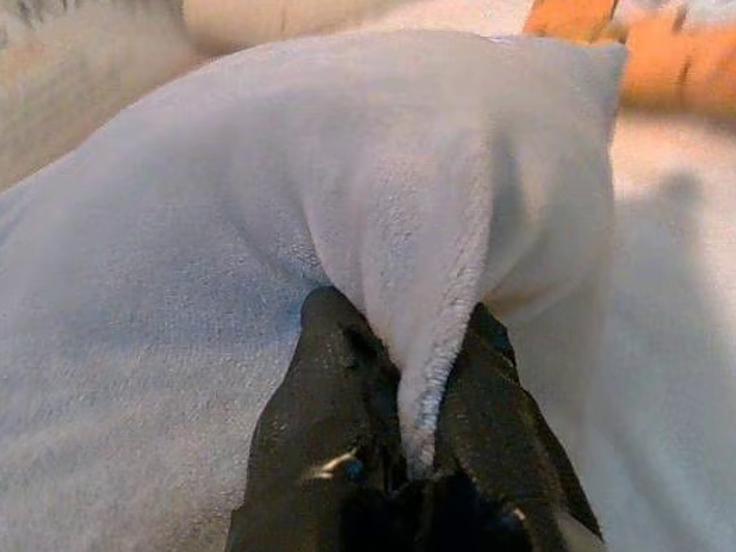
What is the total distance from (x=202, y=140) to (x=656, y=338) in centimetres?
23.5

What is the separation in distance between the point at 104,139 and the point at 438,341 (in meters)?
0.11

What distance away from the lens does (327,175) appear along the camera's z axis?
3.73 inches

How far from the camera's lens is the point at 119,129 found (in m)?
0.13

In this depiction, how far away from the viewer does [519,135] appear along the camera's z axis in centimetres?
9.0

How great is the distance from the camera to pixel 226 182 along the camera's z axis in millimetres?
108

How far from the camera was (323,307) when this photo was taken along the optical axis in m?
0.09

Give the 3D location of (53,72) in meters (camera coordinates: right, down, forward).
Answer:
(-0.533, -0.347, 0.935)

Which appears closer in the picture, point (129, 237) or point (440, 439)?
point (440, 439)

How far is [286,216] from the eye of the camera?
0.10 m

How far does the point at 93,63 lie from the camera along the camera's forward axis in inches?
38.99

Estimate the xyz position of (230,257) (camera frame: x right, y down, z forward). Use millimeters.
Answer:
(-26, -4, 106)

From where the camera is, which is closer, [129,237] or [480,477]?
[480,477]

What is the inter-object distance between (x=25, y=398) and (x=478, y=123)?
0.298 ft

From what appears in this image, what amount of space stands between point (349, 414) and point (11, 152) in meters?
1.00

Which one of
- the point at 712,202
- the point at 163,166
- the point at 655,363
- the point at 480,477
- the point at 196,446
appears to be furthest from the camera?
the point at 712,202

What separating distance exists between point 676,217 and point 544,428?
295 mm

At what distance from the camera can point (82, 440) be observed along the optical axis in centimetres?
9.2

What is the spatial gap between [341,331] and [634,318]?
0.812ft

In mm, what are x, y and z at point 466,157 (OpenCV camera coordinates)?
(13, -16, 77)

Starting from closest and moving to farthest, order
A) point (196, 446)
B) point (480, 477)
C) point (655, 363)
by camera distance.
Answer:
point (480, 477) < point (196, 446) < point (655, 363)

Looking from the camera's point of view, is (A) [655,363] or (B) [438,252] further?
(A) [655,363]

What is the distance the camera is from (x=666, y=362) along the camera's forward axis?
0.846 ft
